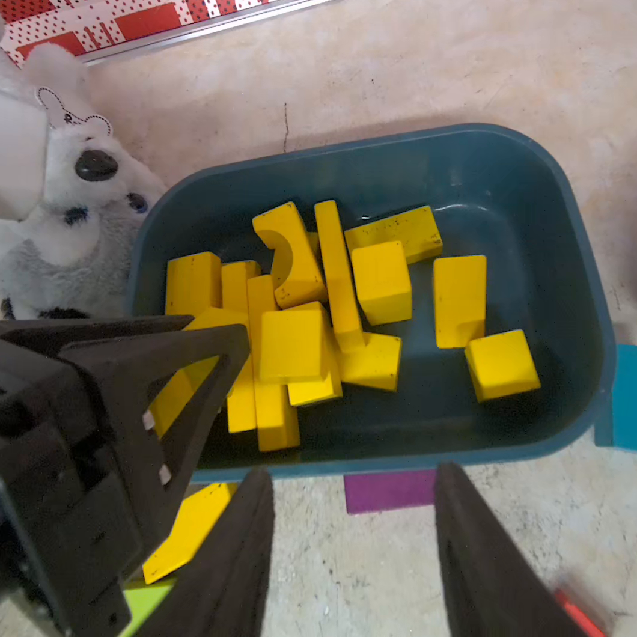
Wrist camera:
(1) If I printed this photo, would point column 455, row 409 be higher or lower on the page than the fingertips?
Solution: In the photo, point column 455, row 409 appears higher than the fingertips.
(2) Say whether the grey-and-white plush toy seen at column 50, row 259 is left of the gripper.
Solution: Yes
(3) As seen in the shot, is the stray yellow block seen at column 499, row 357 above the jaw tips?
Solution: Yes.
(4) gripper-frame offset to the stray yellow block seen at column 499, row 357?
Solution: Go 3.1 inches right, 1.9 inches down and 4.5 inches forward.
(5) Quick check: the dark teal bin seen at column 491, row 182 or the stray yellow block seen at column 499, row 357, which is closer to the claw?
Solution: Pretty sure it's the stray yellow block.
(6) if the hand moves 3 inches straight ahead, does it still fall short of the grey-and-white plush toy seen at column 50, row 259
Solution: Yes
